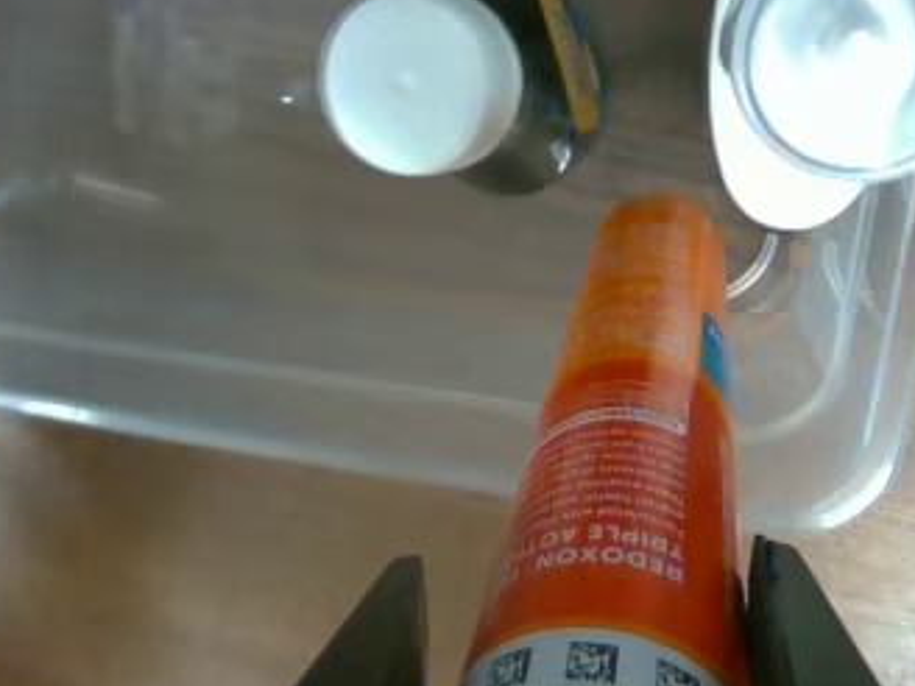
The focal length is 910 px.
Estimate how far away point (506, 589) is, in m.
0.086
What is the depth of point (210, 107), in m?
0.277
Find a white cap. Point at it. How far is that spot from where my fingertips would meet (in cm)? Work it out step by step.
Where the fingertips would meet: at (534, 608), depth ~ 9.5 cm
White cap: at (422, 73), depth ~ 14.3 cm
Forward = object depth - fingertip depth = 14.3 - 9.5 = 4.8 cm
Right of the fingertips ~ -1.8 cm
Down from the fingertips ~ -6.7 cm
Straight-line distance = sqrt(forward**2 + right**2 + down**2) = sqrt(4.8**2 + (-1.8)**2 + (-6.7)**2) = 8.4 cm
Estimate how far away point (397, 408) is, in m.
0.290
